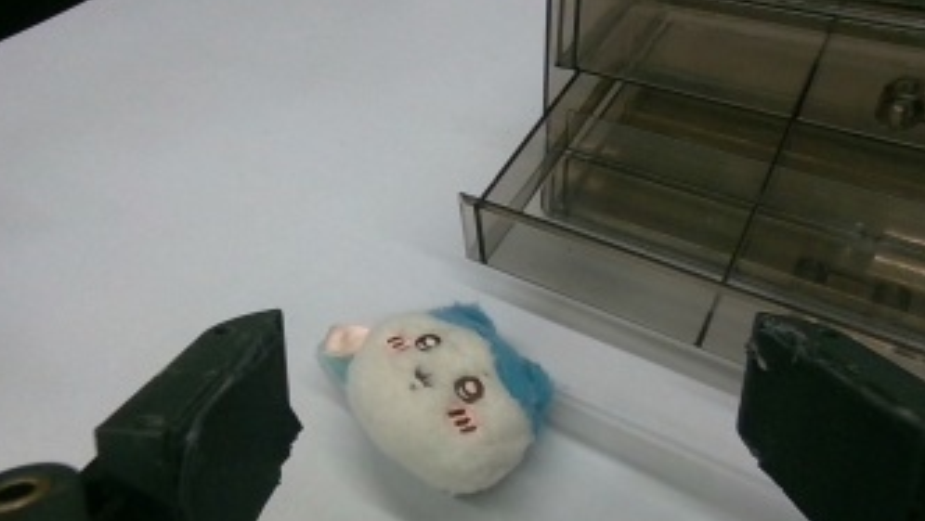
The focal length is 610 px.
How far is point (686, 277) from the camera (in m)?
0.158
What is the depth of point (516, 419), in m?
0.172
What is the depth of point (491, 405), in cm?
17.2
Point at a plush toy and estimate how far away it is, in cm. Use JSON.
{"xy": [447, 399], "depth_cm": 17.1}
